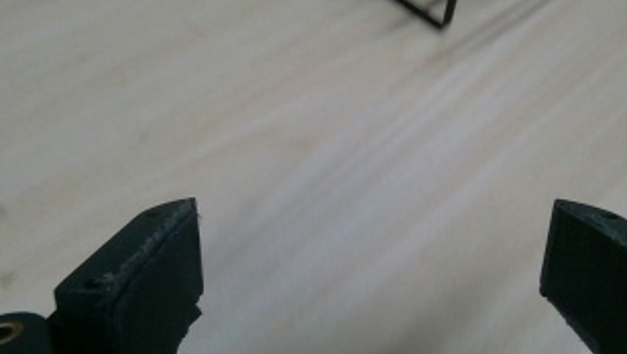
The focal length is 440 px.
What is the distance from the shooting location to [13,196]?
165 millimetres

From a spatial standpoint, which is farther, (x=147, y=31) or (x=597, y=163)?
(x=147, y=31)

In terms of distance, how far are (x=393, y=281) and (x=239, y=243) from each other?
5.4 cm

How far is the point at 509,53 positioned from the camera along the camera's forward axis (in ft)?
0.655

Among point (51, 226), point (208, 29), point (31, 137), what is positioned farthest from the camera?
point (208, 29)

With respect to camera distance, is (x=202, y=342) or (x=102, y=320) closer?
(x=102, y=320)

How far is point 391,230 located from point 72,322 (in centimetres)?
10.9

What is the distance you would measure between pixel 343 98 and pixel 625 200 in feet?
0.378

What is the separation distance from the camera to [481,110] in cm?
18.2

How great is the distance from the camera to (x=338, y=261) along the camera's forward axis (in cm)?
14.8

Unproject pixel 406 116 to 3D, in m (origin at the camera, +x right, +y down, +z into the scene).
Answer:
(0.038, -0.024, 0.181)

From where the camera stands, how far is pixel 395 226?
15.4cm

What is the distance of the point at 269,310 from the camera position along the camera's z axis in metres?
0.140

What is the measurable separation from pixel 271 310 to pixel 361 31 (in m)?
0.136

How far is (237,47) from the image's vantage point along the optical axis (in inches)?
8.08

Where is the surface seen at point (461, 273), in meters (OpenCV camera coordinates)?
(0.049, 0.032, 0.144)

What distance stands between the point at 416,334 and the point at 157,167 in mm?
111

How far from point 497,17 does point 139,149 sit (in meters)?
0.175

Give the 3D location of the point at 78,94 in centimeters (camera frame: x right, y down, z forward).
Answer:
(-9.9, -3.5, 19.2)

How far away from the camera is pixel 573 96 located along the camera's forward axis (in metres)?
0.185

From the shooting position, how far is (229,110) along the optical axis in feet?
0.606

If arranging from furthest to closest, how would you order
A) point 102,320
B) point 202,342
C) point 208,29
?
1. point 208,29
2. point 202,342
3. point 102,320

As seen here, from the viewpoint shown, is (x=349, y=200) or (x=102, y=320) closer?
(x=102, y=320)
